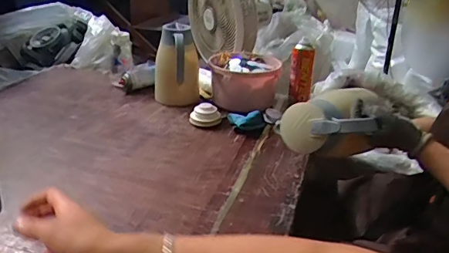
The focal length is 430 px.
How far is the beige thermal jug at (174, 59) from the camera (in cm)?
127.5
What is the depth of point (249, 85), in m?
1.220
